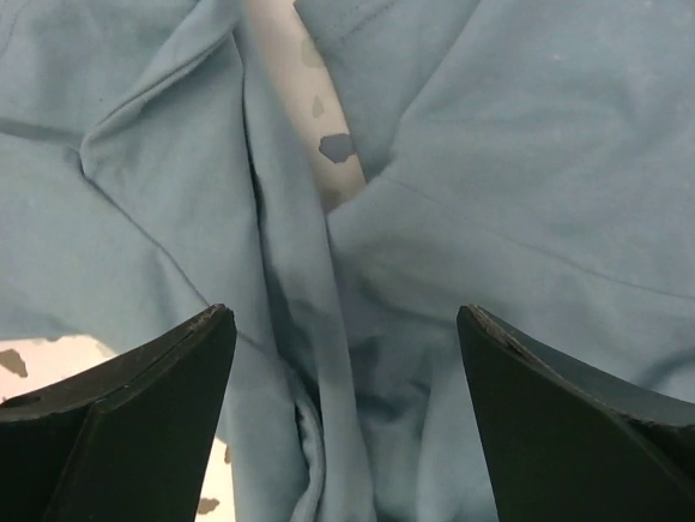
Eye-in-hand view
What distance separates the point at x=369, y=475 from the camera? It's about 8.0 in away.
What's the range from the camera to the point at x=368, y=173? That's 7.8 in.
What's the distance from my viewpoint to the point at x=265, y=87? I'd say 6.6 in.
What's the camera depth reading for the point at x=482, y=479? Around 8.5 in.
